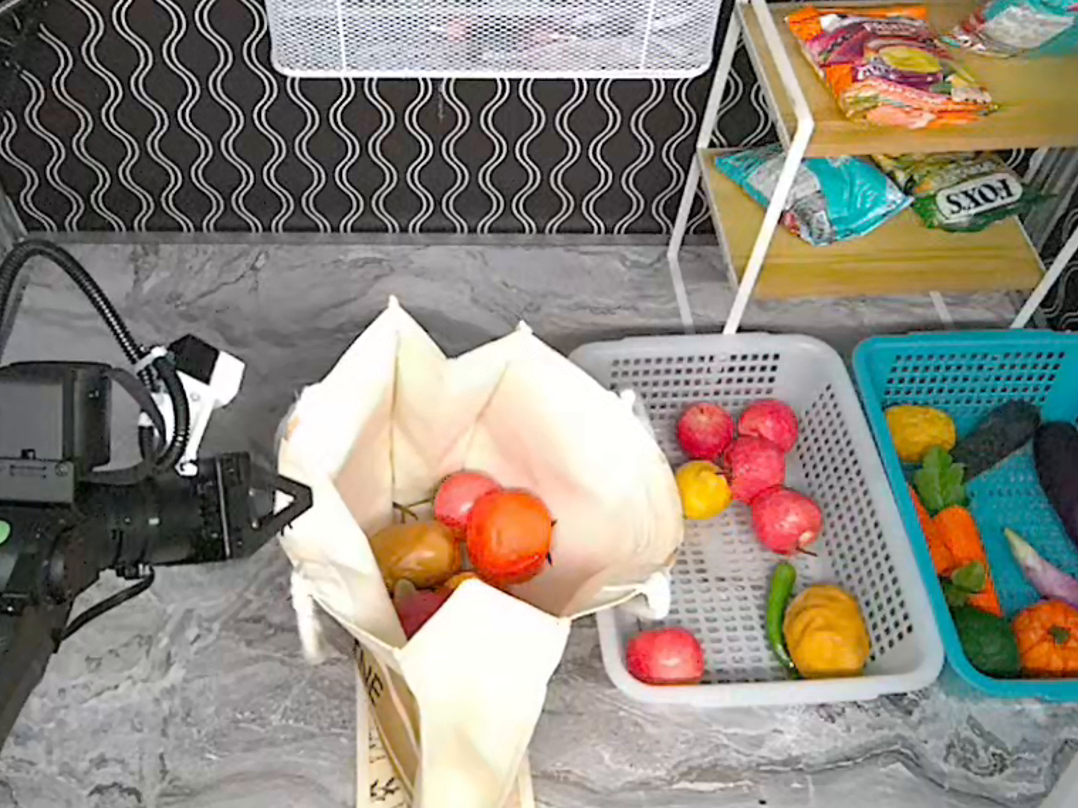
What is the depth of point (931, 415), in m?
1.021
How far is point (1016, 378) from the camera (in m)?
1.034
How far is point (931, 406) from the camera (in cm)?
103.9
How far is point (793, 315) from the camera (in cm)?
116.6
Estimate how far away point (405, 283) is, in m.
1.199
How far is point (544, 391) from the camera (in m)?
0.791
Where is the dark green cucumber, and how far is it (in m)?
(990, 438), 1.021 m
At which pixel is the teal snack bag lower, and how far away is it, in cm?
(817, 200), 100.7 cm
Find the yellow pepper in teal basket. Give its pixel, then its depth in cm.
(915, 430), 100.5 cm
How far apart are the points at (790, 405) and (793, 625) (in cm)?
23.1
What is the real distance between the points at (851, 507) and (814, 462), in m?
0.072
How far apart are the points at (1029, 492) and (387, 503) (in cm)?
61.7
